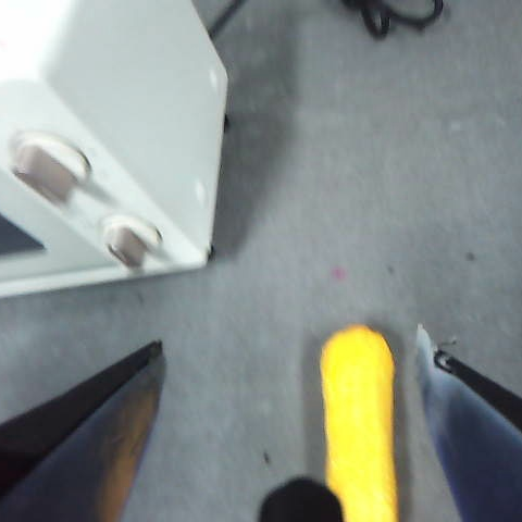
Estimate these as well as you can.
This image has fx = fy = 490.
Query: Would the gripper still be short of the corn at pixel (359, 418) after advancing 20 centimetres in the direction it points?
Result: no
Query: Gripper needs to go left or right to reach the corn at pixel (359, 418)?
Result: right
